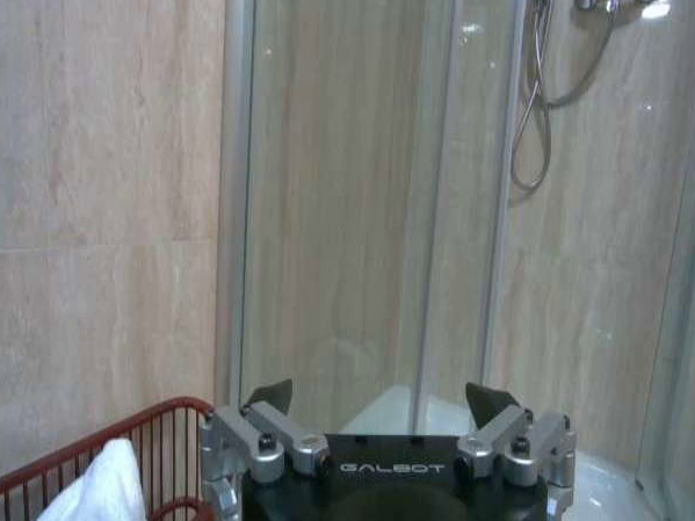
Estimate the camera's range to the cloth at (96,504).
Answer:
Approx. 0.426 metres.
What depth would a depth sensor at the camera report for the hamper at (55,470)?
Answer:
Approx. 0.472 metres.
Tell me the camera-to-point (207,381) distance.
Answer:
Approx. 0.637 metres.
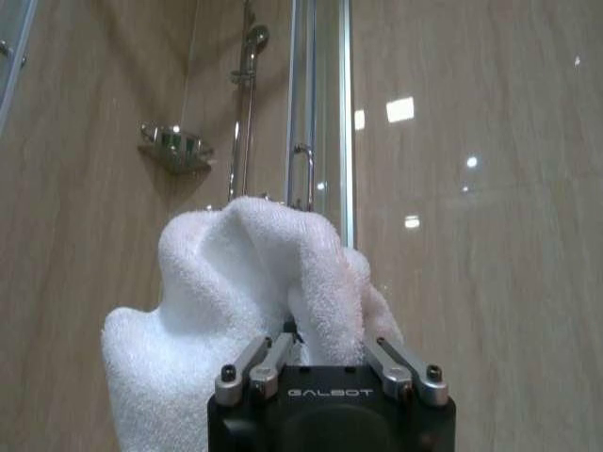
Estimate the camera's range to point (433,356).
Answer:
Approx. 0.743 metres.
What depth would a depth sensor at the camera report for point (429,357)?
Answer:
Approx. 0.748 metres.
